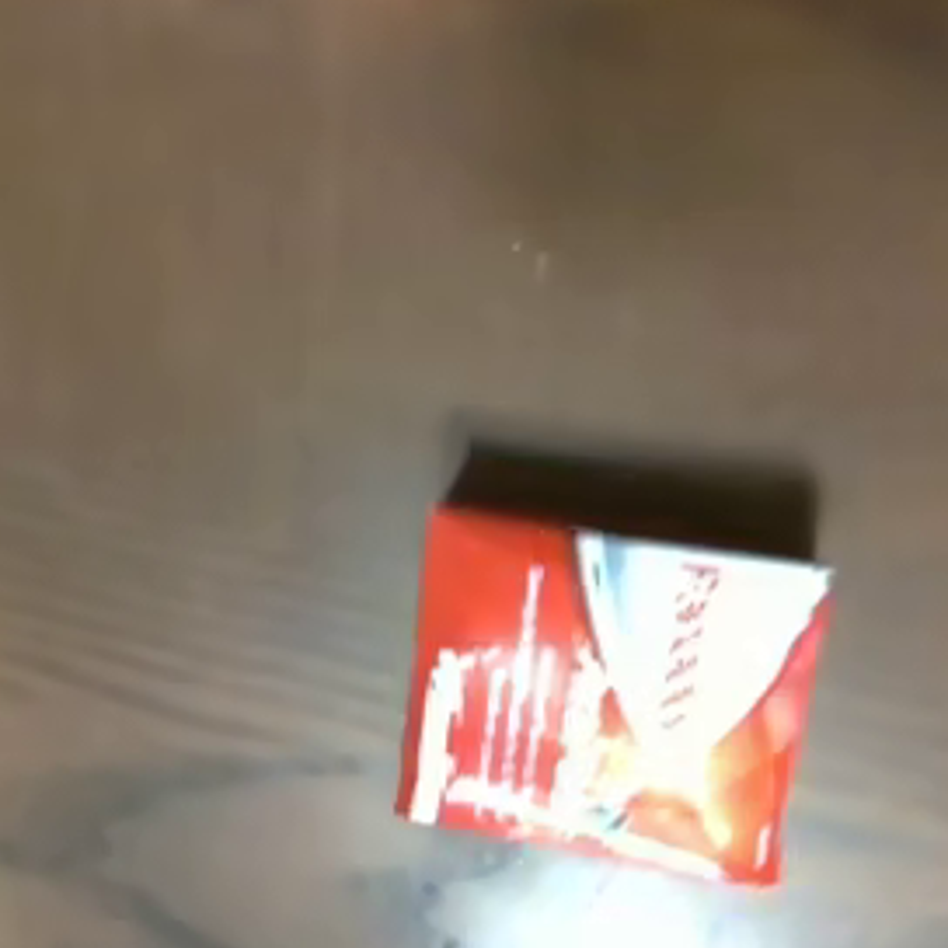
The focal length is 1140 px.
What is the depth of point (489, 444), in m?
0.270
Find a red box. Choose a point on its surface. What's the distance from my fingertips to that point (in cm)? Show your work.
Where the fingertips would meet: at (462, 833), depth ≈ 9.5 cm
Red box: at (618, 653), depth ≈ 24.0 cm
Ahead = object depth - fingertip depth = 24.0 - 9.5 = 14.5 cm
Right of the fingertips ≈ 3.2 cm
Down from the fingertips ≈ 1.3 cm
Distance = √(ahead² + right² + down²) = √(14.5² + 3.2² + 1.3²) = 14.9 cm
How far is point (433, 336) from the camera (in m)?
0.269
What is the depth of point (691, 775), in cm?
24.0
